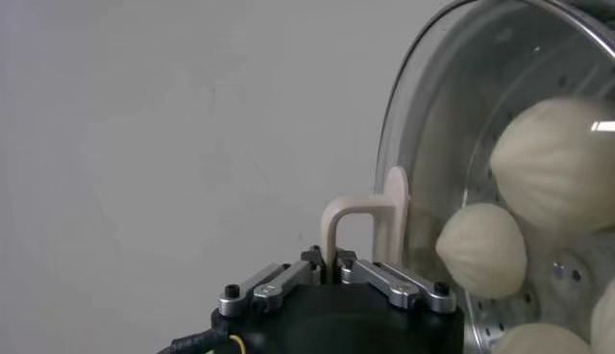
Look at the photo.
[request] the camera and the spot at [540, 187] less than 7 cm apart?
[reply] nope
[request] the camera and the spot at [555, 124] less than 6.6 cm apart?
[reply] nope
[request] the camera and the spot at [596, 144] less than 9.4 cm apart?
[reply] nope
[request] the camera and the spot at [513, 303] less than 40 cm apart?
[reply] yep
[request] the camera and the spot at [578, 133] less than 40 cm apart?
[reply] yep
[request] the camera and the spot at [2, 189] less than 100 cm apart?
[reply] yep
